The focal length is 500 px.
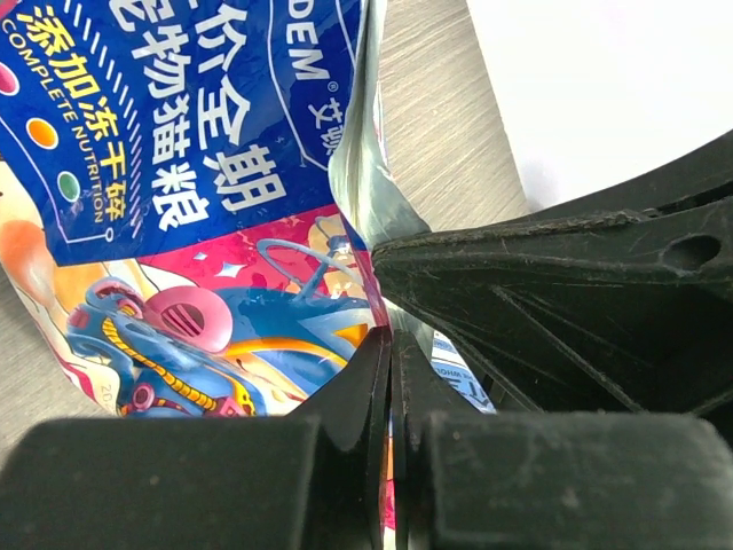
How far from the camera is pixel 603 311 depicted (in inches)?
4.27

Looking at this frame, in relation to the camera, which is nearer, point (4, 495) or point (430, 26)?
point (4, 495)

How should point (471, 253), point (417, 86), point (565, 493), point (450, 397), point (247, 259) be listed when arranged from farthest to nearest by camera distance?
point (417, 86), point (247, 259), point (471, 253), point (450, 397), point (565, 493)

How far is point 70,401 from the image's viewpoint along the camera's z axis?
0.333m

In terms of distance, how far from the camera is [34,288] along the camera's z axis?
21.9cm

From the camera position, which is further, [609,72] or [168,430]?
[609,72]

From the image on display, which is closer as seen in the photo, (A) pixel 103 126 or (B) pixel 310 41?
(B) pixel 310 41

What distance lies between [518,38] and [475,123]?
125mm

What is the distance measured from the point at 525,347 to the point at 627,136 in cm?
57.6

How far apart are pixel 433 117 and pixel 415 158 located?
57 millimetres

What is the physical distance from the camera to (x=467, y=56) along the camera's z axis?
58.5 centimetres

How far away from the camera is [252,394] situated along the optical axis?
0.208m

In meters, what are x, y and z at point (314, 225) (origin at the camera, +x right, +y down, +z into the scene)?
(-0.016, -0.015, 0.155)

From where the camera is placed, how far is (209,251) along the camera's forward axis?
0.556 feet

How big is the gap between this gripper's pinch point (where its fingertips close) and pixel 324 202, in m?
0.045

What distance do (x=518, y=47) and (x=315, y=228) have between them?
575 mm

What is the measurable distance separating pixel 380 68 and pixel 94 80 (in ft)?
1.227

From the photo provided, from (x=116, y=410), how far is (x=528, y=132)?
23.90 inches

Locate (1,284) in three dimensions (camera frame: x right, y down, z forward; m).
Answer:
(-0.217, 0.006, 0.306)

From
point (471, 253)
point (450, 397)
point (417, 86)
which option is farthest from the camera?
point (417, 86)

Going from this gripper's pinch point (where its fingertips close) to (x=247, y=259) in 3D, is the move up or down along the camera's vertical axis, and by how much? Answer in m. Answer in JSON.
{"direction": "up", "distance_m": 0.024}

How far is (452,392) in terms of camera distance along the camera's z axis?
0.304 ft

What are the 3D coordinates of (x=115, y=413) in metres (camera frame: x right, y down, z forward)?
(-0.128, 0.070, 0.259)

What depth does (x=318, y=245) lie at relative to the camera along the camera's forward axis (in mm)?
158

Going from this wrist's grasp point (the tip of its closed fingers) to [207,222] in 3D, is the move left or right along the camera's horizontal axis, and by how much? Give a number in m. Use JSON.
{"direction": "left", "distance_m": 0.058}

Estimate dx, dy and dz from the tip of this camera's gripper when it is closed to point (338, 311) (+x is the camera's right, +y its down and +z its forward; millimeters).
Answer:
(-15, -7, 18)

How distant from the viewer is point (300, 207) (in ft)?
0.504
